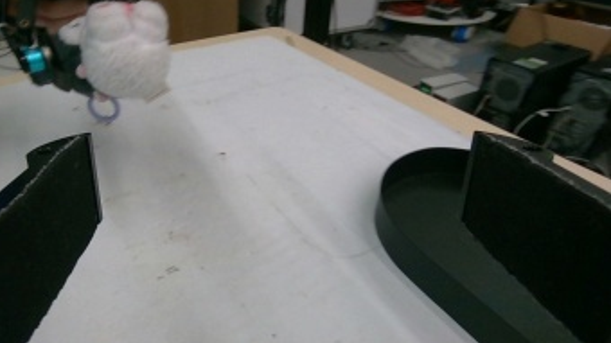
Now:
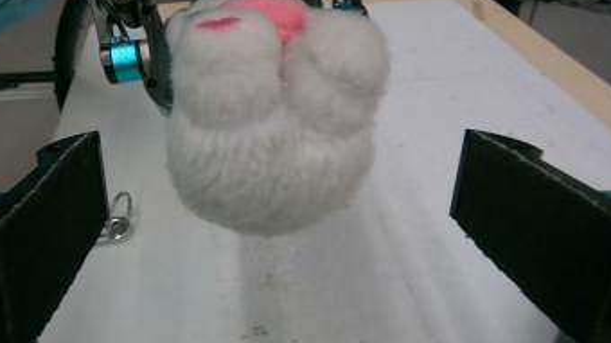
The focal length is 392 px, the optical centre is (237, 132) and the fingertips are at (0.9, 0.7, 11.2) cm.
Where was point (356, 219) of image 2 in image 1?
[231, 181]
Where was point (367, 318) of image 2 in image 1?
[253, 236]
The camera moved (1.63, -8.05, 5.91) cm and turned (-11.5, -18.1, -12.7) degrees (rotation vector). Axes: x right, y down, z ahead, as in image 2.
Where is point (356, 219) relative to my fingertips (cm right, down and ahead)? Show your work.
Match in image 1: (231, 181)
Lens distortion: small
Corrected for the turn = (231, 181) rotated by (11.5, 18.1, 12.7) degrees = (355, 114)
Parallax in y = 114 - 219 = -105 px
Pixels from centre = 114 - 132 = -18 px
Depth = (focal length × move down - pixels from centre × move ahead) / parallax = (392 × (-8.05) - (-18) × 5.91) / (-105) = (-3155.6 - (-106.38)) / (-105) = -3049.22 / (-105) = 29.0 cm
Right of the camera = (x - centre x) × depth / focal length = (356 - 237) × 29.0 / 392 = 8.8 cm
Down from the camera = (y - centre y) × depth / focal length = (219 - 132) × 29.0 / 392 = 6.4 cm
Offset = (right, down, depth) - fingertips = (8.8, 6.4, 29.0) - (0.9, 0.7, 11.2) = (7.9, 5.7, 17.8) cm
If I closed now, would that point be between the fingertips? no
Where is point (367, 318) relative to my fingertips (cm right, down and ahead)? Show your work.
Match in image 1: (253, 236)
Lens distortion: small
Corrected for the turn = (253, 236) rotated by (11.5, 18.1, 12.7) degrees = (364, 173)
Parallax in y = 173 - 318 = -145 px
Pixels from centre = 173 - 132 = 41 px
Depth = (focal length × move down - pixels from centre × move ahead) / parallax = (392 × (-8.05) - 41 × 5.91) / (-145) = (-3155.6 - 242.31) / (-145) = -3397.91 / (-145) = 23.4 cm
Right of the camera ≈ 7.8 cm
Down from the camera ≈ 11.3 cm
Offset = (right, down, depth) - fingertips = (7.8, 11.3, 23.4) - (0.9, 0.7, 11.2) = (6.9, 10.6, 12.2) cm
If I closed now, would that point be between the fingertips? no
